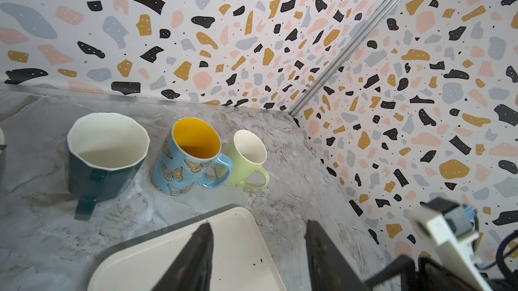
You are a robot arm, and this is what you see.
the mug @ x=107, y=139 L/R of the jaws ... Left.
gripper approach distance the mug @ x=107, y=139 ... 189 millimetres.
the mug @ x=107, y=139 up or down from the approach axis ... Down.
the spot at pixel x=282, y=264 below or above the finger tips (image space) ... Below.
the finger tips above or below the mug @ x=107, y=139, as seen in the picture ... Below.
